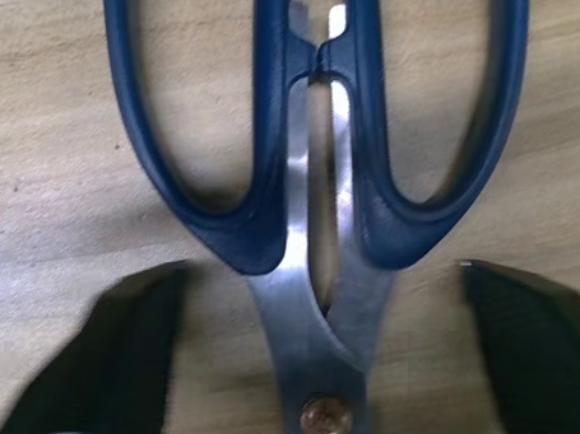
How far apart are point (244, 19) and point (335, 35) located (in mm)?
21

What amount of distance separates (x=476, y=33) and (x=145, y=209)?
0.260ft

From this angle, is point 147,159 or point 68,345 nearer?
point 68,345

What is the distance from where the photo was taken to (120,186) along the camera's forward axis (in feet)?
0.359

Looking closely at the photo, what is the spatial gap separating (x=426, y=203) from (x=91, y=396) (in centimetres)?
7.1

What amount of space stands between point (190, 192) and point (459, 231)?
0.057 m

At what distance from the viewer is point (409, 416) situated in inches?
4.17

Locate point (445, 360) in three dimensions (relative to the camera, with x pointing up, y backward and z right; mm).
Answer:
(-31, -107, 33)

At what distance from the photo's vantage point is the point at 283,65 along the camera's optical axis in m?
0.098

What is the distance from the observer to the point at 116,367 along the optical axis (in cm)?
6.7

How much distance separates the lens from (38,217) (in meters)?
0.109

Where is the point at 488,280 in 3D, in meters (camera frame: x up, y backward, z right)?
(-0.012, -0.093, 0.037)

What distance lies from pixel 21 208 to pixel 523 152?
0.362 ft

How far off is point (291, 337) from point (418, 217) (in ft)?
0.111

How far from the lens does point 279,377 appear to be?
0.097m

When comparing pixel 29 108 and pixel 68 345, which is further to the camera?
pixel 29 108

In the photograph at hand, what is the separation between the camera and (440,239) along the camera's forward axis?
10.0cm

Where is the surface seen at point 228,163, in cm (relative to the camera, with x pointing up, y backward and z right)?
(1.1, -10.6, -1.3)

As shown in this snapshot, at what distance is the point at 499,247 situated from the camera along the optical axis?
0.358ft

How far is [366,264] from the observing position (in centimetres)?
9.9
